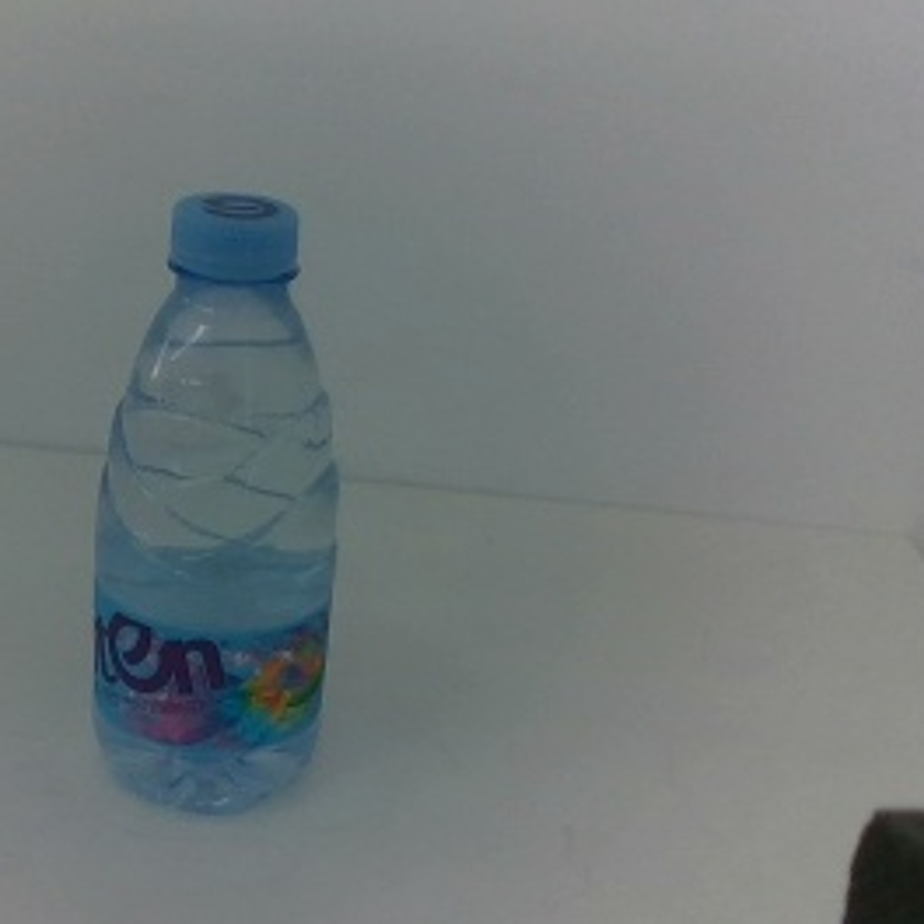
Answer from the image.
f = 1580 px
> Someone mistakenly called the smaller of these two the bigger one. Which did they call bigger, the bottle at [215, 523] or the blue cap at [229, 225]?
the blue cap
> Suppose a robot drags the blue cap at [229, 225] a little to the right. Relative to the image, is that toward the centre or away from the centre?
toward the centre
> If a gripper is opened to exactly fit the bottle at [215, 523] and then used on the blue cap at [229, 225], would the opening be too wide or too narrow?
too wide
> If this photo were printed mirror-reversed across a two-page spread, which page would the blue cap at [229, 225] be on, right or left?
right
